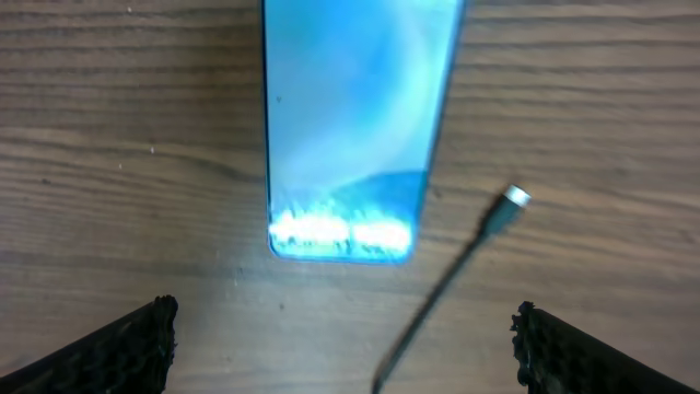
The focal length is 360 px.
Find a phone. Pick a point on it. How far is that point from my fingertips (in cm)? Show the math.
Where the fingertips would meet: pixel (347, 323), depth ≈ 9.5 cm
Phone: pixel (358, 53), depth ≈ 13.8 cm
Forward = object depth - fingertip depth = 13.8 - 9.5 = 4.3 cm
Right of the fingertips ≈ 0.4 cm
Down from the fingertips ≈ -9.0 cm
Straight-line distance = sqrt(forward^2 + right^2 + down^2) = sqrt(4.3^2 + 0.4^2 + (-9.0)^2) = 10.0 cm
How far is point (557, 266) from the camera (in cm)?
20.6
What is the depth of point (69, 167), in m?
0.170
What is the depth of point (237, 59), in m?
0.146
